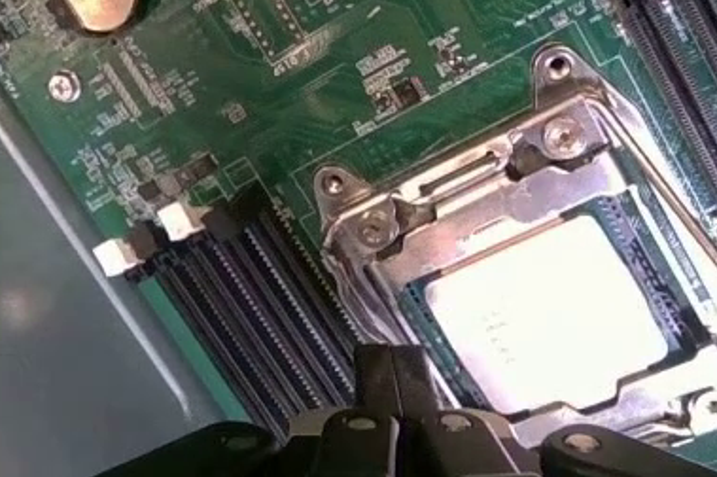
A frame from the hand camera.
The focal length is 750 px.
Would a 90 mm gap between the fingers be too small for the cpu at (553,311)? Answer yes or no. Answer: No
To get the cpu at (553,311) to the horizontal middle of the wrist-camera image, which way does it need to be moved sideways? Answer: Left
